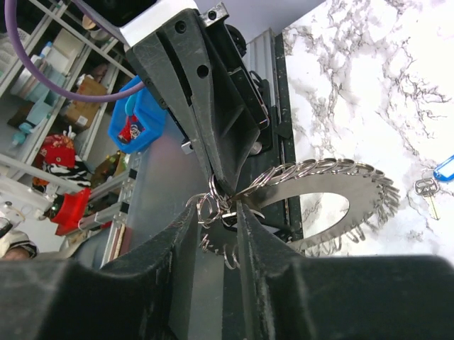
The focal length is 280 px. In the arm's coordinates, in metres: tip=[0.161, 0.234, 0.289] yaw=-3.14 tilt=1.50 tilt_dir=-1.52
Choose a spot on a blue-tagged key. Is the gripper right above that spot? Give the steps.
Blue-tagged key: pixel (443, 173)
Where the gripper would land: (372, 292)
Gap right in the picture ≈ 0.118 m
Gap up in the picture ≈ 0.115 m
Picture right, in the arm's axes = (cos(yaw), sin(yaw)) = (cos(-3.14), sin(-3.14)) = (-1.000, -0.002)
Picture up, in the arm's axes = (-sin(yaw), cos(yaw)) = (0.002, -1.000)
Move = gap right * picture right + gap up * picture up = 0.118 * (-1.000, -0.002) + 0.115 * (0.002, -1.000) = (-0.118, -0.115) m
Goal = tip + move = (0.161, 0.234) + (-0.118, -0.115) = (0.043, 0.119) m
Length of the move = sqrt((-0.118)^2 + (-0.115)^2) = 0.165 m
Lined up (within 0.02 m)? 0.165 >= 0.02, so no
